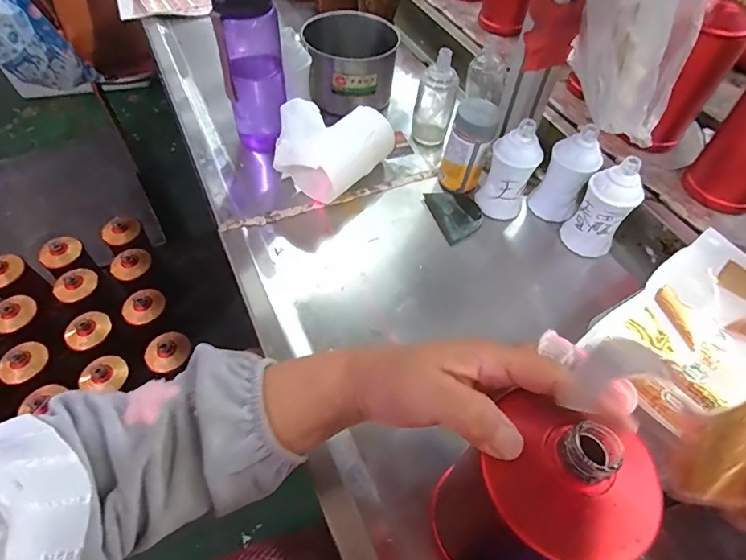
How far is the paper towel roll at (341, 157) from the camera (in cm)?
56.5
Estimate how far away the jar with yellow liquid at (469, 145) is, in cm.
55.5
